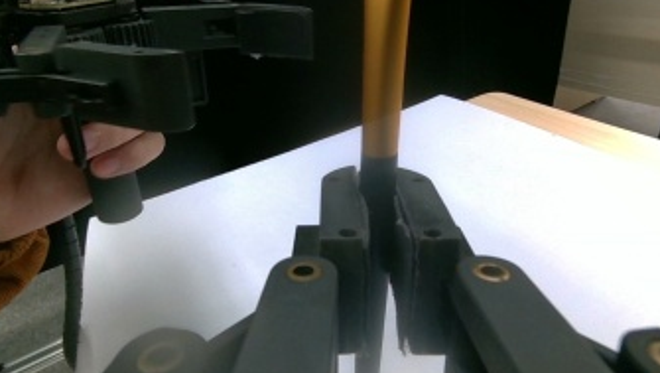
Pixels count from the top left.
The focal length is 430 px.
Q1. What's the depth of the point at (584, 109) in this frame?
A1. 75.1 inches

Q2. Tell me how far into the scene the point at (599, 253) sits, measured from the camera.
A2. 12.3 inches

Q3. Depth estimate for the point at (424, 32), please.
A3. 43.8 inches

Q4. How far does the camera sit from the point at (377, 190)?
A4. 3.3 inches

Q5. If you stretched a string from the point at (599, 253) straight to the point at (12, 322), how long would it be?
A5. 66.0 inches

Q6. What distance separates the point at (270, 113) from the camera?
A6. 35.1 inches

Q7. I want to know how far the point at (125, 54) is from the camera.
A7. 4.5 inches

